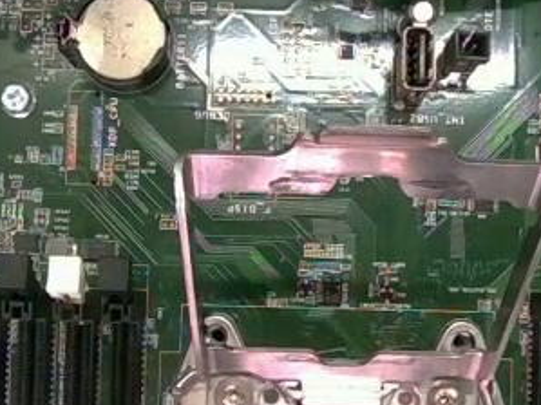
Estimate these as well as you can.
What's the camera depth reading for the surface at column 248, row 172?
113 millimeters
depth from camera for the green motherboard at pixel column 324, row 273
163 millimeters
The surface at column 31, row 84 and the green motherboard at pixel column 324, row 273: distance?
80 millimeters
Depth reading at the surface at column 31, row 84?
169 millimeters
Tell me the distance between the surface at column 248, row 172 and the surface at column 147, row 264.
59 millimeters
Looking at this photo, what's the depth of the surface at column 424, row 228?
164 millimeters
